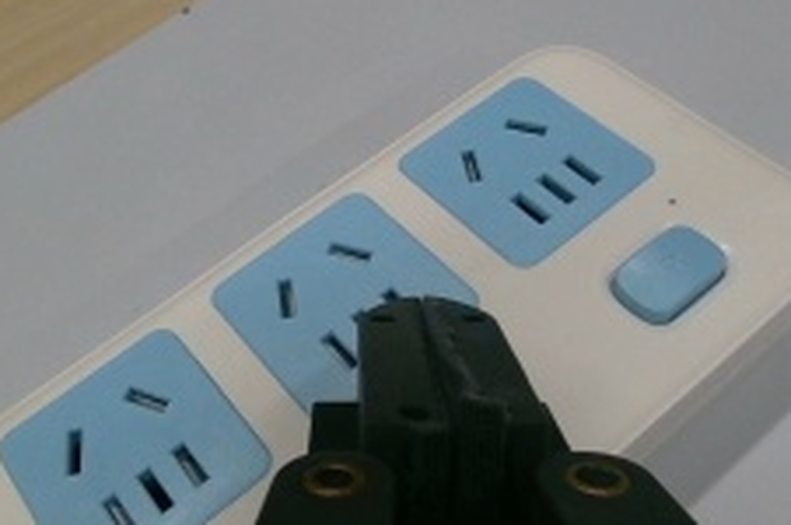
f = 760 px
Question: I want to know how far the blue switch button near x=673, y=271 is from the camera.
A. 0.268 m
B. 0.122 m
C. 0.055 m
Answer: B

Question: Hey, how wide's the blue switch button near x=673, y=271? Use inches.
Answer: 0.5 in

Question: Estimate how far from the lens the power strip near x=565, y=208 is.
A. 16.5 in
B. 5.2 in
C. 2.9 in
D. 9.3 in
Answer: B

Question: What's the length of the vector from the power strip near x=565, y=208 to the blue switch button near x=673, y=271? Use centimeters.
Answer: 2.2 cm

